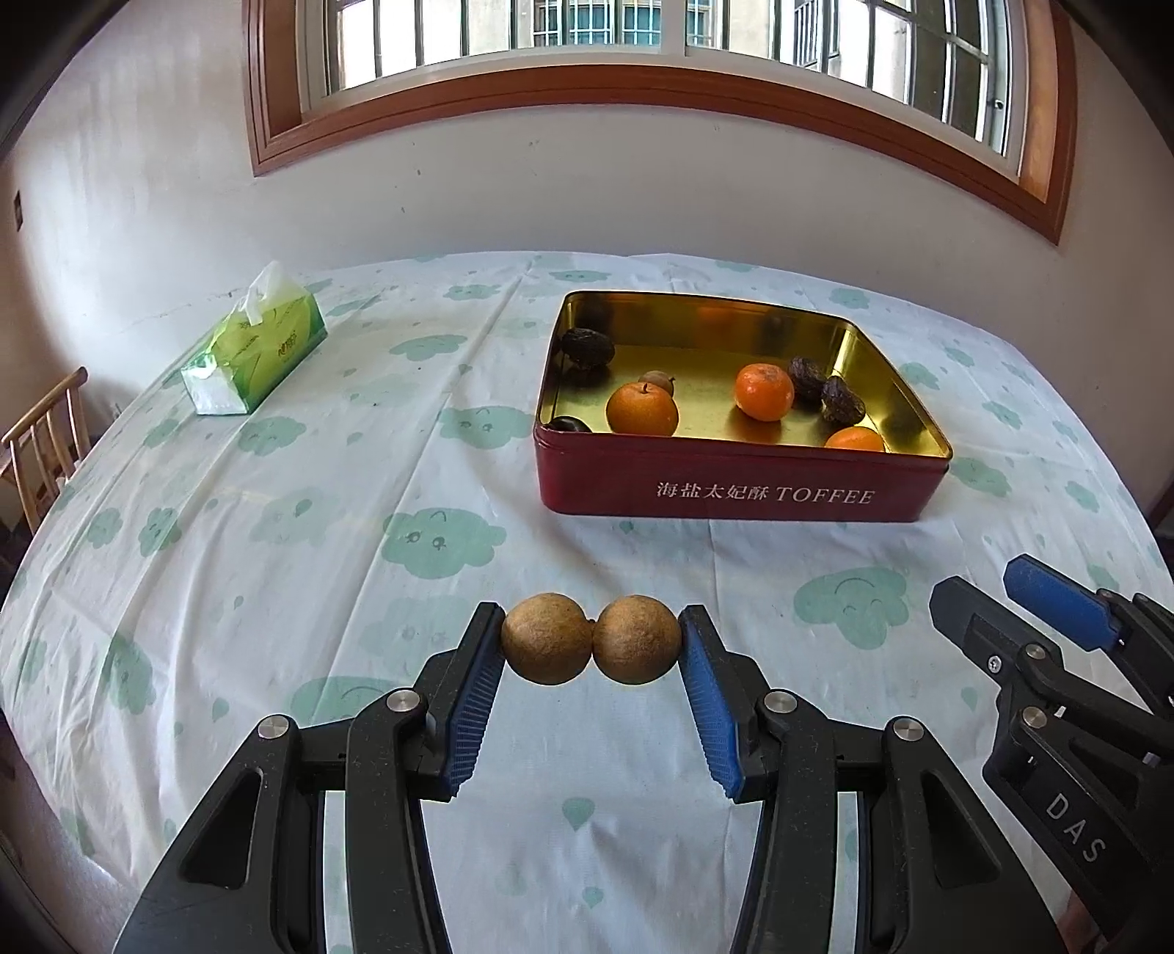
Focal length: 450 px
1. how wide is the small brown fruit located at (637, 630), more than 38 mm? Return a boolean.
false
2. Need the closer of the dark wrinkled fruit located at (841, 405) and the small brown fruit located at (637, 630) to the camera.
small brown fruit
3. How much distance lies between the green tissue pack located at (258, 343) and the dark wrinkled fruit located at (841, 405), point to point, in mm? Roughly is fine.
472
